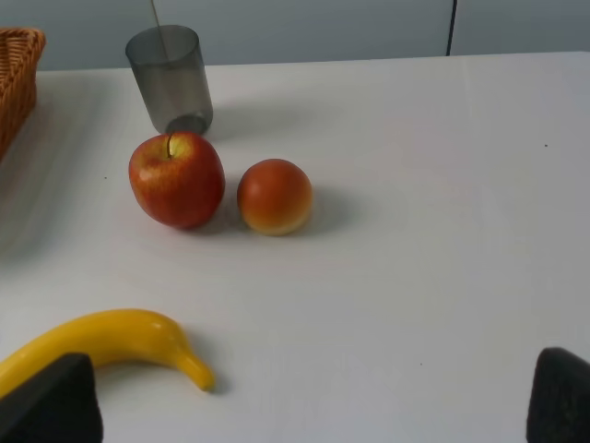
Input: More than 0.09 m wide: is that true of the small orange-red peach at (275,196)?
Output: No.
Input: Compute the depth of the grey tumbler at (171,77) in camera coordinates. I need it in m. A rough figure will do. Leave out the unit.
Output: 0.52
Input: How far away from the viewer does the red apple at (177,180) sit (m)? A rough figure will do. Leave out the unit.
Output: 0.45
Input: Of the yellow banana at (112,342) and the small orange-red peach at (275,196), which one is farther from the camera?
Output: small orange-red peach
